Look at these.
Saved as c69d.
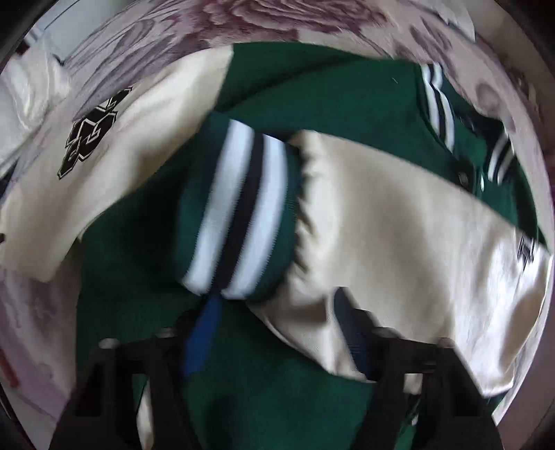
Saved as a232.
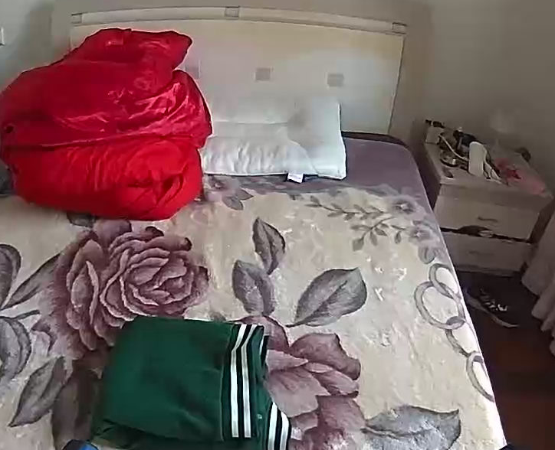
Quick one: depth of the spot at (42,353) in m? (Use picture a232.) about 1.042 metres
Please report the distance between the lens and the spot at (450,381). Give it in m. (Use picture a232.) about 1.033 metres
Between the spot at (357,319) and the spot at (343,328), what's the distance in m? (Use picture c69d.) about 0.012 metres
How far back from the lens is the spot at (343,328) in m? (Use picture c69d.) about 0.091 metres
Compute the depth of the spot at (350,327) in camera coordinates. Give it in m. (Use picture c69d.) about 0.084 metres
